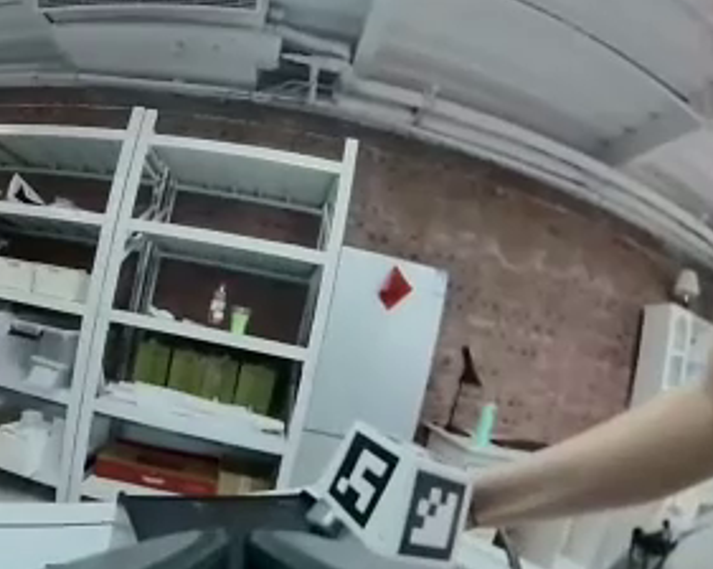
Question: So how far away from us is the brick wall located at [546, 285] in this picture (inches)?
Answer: 111.4 inches.

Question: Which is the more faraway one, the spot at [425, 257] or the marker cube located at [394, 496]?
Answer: The spot at [425, 257].

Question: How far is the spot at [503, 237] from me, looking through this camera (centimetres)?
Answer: 277.4 centimetres.

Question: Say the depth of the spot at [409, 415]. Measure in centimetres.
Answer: 179.4 centimetres.

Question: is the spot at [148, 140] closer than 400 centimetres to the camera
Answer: Yep.

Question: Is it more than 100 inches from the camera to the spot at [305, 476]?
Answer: Nope.

